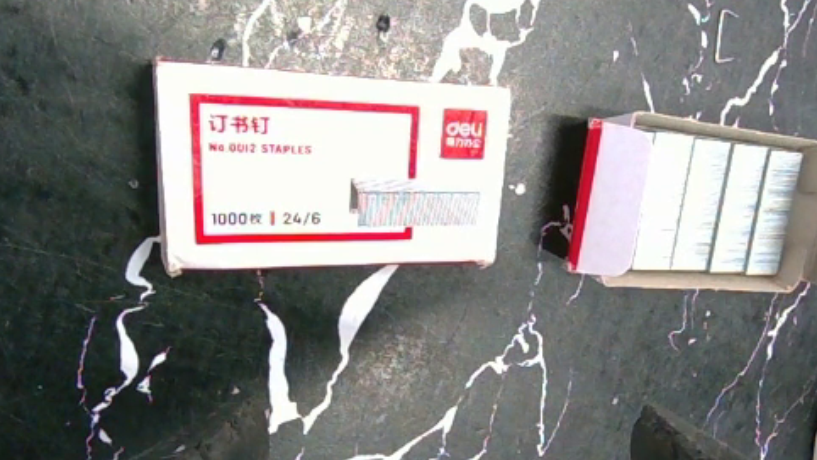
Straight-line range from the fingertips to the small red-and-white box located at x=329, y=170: 0.05 m.
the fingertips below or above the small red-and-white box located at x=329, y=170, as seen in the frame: Below.
